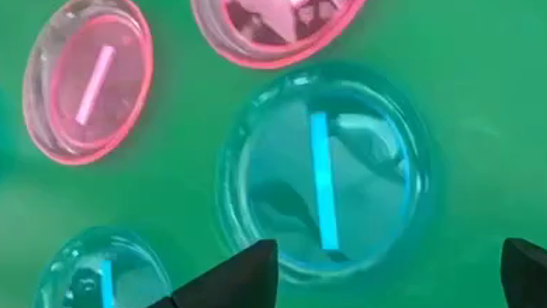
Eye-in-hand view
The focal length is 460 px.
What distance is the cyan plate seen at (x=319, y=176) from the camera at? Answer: Approx. 309 mm.
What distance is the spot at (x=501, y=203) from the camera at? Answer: Approx. 243 mm.
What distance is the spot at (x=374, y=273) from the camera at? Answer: Approx. 276 mm.
